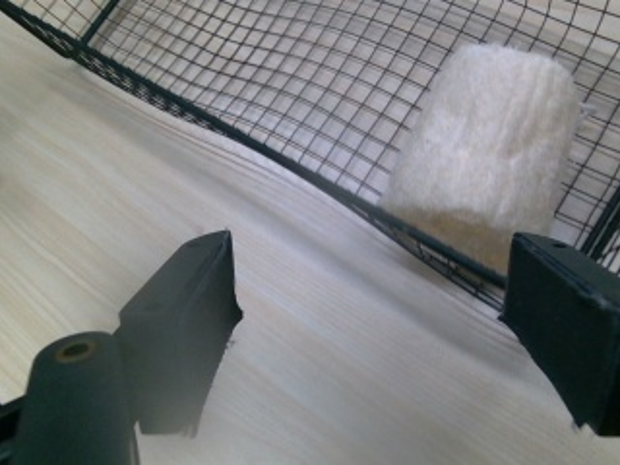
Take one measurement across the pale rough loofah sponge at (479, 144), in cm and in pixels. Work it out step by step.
True size ≈ 5.6 cm
Endpoints: (421, 118), (559, 180)
Apparent size = √((559 - 421)² + (180 - 118)²) = 151 px
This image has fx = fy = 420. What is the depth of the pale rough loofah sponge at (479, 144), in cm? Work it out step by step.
Distance = focal length × true size / apparent size = 420 × 5.6 / 151 = 15.6 cm
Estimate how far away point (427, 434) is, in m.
0.184
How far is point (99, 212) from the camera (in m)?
0.271
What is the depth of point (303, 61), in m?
0.259
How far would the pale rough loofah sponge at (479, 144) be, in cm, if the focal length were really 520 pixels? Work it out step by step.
Distance = focal length × true size / apparent size = 520 × 5.6 / 151 = 19.3 cm
